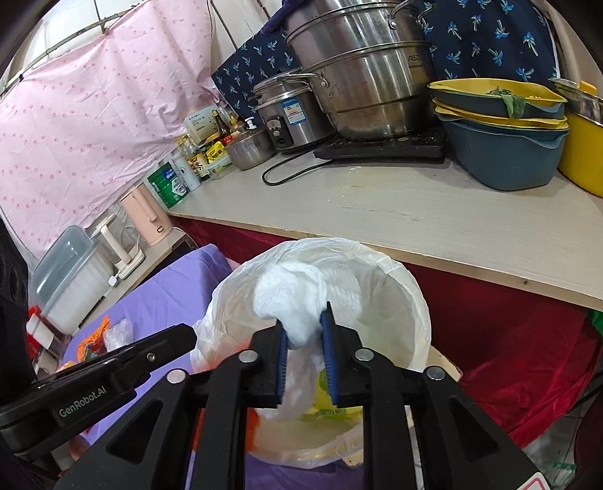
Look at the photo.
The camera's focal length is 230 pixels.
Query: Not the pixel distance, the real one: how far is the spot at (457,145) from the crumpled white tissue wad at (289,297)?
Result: Roughly 0.333 meters
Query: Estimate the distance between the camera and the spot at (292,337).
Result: Roughly 0.101 meters
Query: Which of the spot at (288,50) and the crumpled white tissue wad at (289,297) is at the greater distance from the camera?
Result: The spot at (288,50)
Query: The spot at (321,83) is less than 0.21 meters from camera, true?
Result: No
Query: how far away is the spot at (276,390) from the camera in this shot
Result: Roughly 0.065 meters
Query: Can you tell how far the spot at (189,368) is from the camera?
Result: Roughly 0.259 meters
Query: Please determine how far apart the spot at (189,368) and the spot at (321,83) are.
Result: Roughly 0.505 meters
